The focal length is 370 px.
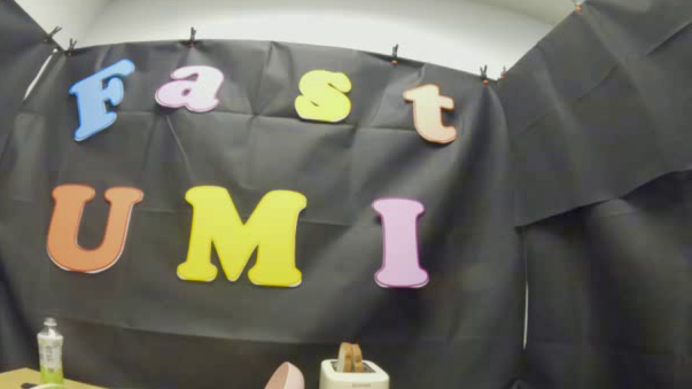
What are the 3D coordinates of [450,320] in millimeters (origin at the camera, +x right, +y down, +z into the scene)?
(322, 427, 1028)

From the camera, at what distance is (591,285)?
785mm

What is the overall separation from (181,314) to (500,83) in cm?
150.2

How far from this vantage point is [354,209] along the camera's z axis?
110.0cm

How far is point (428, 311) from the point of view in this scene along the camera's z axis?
3.365 ft

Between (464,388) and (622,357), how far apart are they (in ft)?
1.699

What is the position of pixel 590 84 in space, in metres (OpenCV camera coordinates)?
(0.706, -0.415, 0.863)

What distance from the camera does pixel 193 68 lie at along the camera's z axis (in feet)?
3.807

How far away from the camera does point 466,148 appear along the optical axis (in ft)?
4.102

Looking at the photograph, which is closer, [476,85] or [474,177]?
[474,177]

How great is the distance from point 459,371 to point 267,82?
1238 millimetres

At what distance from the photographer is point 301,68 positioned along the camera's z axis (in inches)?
49.44

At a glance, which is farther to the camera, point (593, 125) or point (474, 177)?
point (474, 177)

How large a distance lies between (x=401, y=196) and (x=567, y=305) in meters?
0.628

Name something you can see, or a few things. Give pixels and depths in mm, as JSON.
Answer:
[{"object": "small bottle", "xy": [51, 363], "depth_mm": 510}]

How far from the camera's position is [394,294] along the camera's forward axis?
40.23 inches

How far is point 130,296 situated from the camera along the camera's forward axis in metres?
0.856

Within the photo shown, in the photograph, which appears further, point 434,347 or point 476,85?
point 476,85
